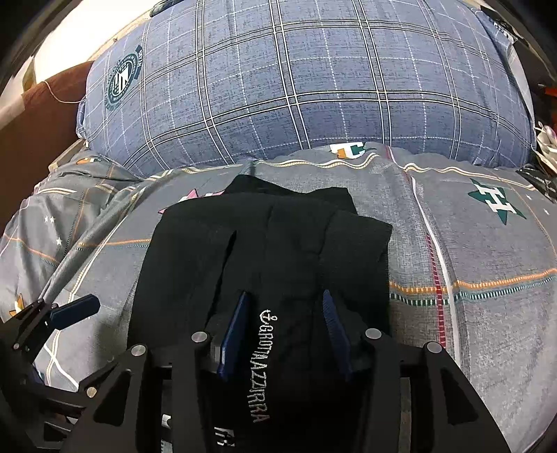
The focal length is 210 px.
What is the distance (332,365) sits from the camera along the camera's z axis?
0.265 ft

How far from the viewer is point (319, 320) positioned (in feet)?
0.316

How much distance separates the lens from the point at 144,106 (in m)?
0.322

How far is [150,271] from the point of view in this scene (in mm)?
122

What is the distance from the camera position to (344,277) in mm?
112

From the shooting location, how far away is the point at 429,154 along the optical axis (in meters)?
0.282

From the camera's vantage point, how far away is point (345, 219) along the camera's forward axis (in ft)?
0.418

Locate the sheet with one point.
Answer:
[469,244]

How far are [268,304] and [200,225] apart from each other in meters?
0.070

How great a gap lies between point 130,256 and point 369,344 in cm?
26.5

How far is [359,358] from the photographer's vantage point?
0.211ft

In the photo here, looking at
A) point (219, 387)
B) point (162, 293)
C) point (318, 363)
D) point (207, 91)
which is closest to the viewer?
point (219, 387)

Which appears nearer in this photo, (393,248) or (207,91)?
(393,248)

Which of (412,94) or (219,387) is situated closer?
(219,387)

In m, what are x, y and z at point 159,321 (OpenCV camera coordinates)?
(-0.074, 0.048, 0.105)

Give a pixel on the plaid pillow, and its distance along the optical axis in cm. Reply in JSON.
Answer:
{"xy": [313, 80], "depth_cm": 28.2}

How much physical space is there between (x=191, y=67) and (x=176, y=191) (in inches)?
9.95

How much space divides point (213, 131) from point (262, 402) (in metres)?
0.405

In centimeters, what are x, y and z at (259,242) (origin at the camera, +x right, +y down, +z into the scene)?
(-1.4, 0.1, 12.2)
